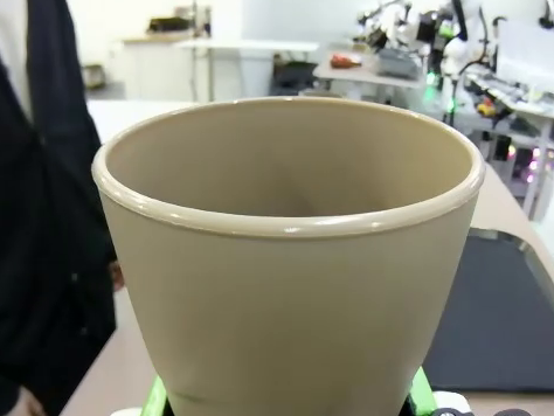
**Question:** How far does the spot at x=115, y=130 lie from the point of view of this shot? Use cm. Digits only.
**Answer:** 108

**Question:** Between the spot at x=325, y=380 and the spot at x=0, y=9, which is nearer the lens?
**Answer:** spot at x=325, y=380

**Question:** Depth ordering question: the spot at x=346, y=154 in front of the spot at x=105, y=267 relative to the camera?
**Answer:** yes

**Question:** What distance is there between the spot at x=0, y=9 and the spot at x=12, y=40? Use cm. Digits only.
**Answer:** 5

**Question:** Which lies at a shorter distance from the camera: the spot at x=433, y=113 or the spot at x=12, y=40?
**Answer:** spot at x=12, y=40

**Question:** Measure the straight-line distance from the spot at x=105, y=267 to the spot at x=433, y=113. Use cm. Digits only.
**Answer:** 194

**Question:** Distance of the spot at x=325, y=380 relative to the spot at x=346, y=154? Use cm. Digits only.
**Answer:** 7

